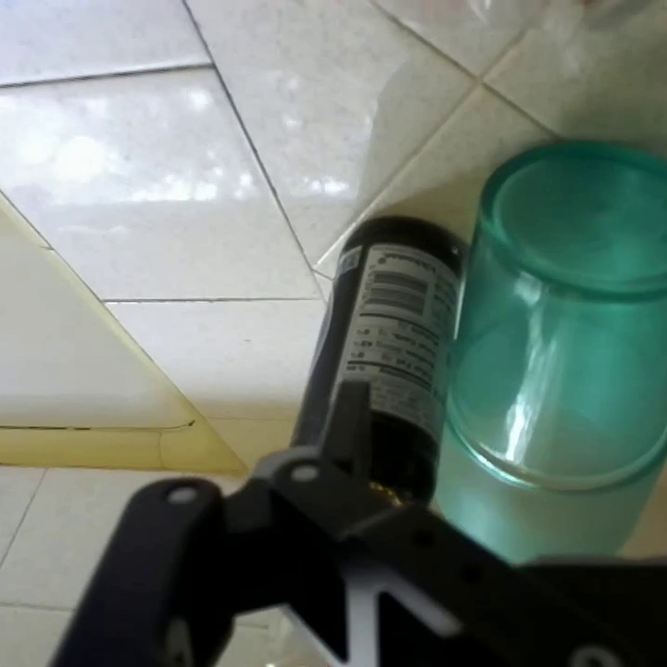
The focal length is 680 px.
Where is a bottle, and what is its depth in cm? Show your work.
Position in the image: (398, 343)
Opposite edges: (320, 334), (448, 368)
Apparent span = √((448 − 320)² + (368 − 334)²) = 132 px
Physical span ≈ 4.1 cm
Distance = focal length × physical span ÷ apparent span = 680 × 4.1 ÷ 132 = 21.1 cm
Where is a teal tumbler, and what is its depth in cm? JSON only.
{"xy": [572, 343], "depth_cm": 18.8}
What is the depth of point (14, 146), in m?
0.234
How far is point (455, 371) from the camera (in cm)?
22.0
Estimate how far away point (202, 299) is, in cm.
29.1
